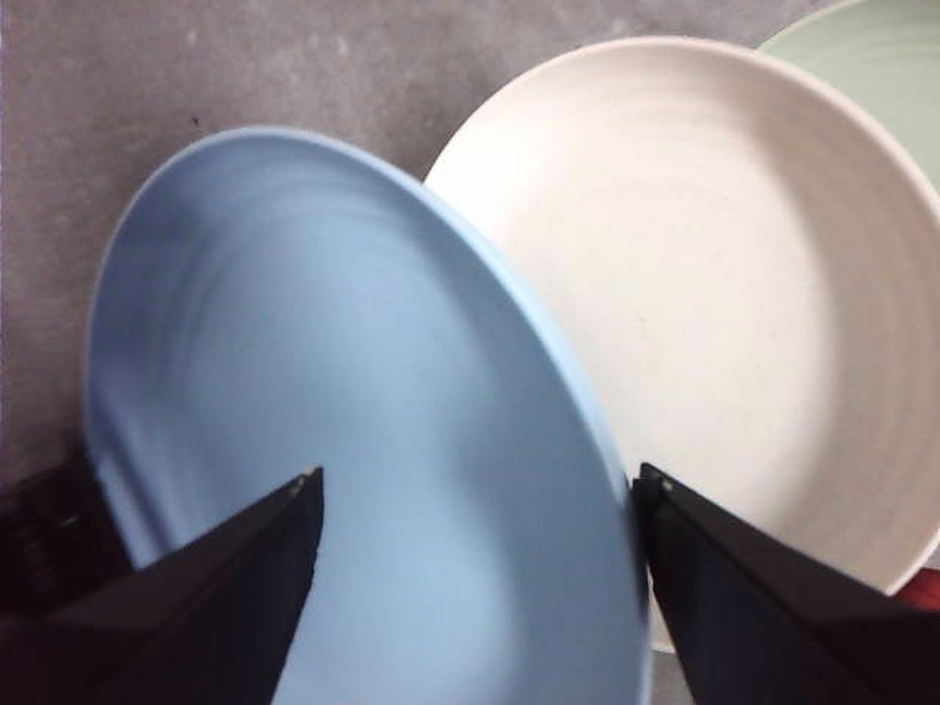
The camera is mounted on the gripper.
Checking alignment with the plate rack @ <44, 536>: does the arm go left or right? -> Left
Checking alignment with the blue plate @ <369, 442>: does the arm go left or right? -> Left
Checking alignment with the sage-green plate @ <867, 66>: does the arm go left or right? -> Right
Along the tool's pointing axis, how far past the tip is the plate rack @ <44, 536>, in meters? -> About 0.078 meters
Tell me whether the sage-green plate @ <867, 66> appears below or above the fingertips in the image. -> Above
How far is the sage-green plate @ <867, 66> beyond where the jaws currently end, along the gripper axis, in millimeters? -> About 205 millimeters
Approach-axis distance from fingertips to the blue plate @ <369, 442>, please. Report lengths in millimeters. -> About 54 millimeters
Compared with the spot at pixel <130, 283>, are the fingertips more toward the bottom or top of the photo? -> Bottom
